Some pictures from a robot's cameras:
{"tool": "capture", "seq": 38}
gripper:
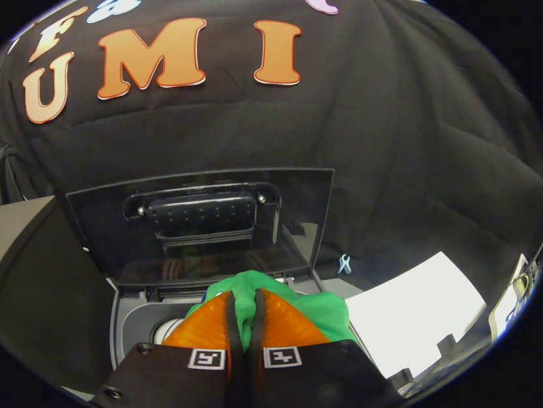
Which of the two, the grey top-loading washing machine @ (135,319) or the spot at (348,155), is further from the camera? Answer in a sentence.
The spot at (348,155) is farther.
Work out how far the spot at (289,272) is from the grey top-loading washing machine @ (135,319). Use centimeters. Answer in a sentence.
It comes to 28.5 centimetres.
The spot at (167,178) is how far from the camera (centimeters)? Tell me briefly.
22.9 centimetres or so.
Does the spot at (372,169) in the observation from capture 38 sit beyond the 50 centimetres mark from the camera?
yes
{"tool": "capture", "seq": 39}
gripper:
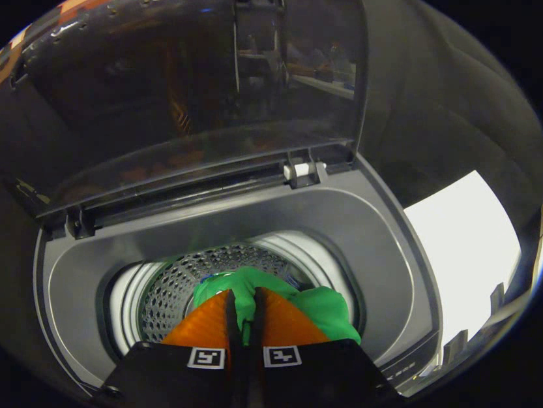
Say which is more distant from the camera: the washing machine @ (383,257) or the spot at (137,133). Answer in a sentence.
That would be the washing machine @ (383,257).
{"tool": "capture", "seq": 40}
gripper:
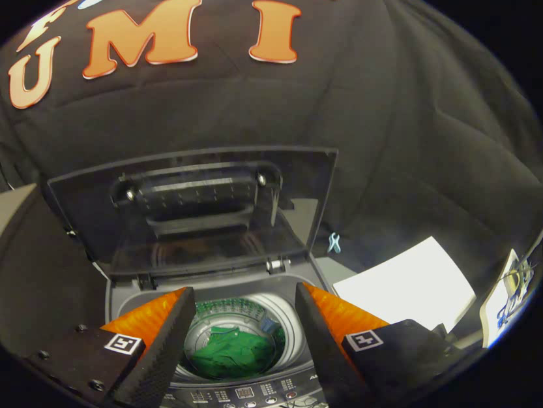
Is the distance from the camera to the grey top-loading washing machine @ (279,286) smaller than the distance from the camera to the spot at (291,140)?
yes
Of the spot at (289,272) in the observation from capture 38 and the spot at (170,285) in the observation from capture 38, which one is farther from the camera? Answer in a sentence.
The spot at (289,272) in the observation from capture 38 is farther.
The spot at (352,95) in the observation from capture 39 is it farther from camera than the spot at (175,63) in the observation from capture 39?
yes
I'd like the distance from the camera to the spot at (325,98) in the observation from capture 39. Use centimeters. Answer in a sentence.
It's roughly 15.5 centimetres from the lens.
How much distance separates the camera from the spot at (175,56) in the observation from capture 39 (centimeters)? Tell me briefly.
Roughly 9.4 centimetres.
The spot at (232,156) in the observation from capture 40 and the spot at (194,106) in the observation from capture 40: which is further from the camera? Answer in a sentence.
The more distant is the spot at (194,106) in the observation from capture 40.
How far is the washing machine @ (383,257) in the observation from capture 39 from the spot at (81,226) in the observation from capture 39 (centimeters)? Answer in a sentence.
The distance is about 28.6 centimetres.
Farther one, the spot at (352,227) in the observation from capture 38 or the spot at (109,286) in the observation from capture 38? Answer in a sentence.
The spot at (352,227) in the observation from capture 38, it's more distant.
